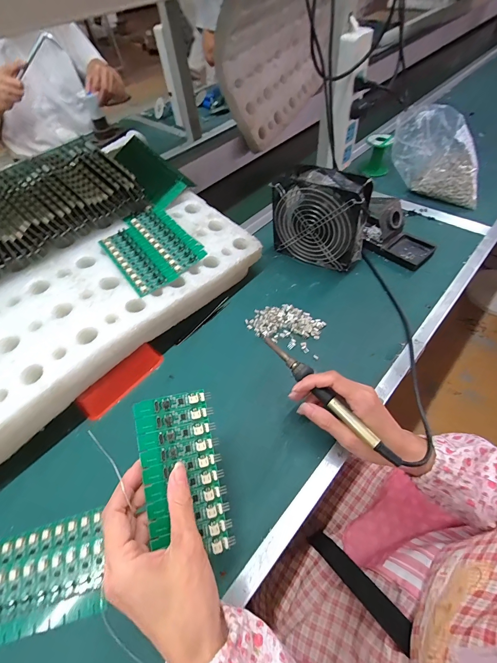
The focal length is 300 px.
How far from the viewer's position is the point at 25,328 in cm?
38.6

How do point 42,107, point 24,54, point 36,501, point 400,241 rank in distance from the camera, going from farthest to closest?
point 42,107
point 24,54
point 400,241
point 36,501

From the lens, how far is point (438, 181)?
63.5cm

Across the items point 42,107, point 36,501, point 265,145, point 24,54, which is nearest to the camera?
point 36,501

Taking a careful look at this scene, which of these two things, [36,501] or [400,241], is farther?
[400,241]

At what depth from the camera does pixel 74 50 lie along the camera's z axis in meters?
0.991

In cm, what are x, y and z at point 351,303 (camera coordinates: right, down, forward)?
(17.0, -4.6, 50.1)

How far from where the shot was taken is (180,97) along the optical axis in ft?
2.763

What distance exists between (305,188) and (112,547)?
0.489 meters

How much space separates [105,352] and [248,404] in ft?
0.639

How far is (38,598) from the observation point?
0.980ft

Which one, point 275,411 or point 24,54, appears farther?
point 24,54

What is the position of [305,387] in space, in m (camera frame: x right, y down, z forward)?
(0.063, 0.061, 0.333)

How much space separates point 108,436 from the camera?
1.364ft

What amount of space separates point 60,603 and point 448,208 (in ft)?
2.836

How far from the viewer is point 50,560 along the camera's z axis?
312mm

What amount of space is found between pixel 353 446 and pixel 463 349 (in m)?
1.210

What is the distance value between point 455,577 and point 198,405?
263 millimetres

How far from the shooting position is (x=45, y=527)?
34.0cm

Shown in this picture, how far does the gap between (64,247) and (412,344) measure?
1.771 ft

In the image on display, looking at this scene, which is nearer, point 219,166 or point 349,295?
point 349,295

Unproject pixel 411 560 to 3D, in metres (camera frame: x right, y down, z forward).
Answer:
(0.194, 0.272, 0.362)

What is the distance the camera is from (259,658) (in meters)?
0.224
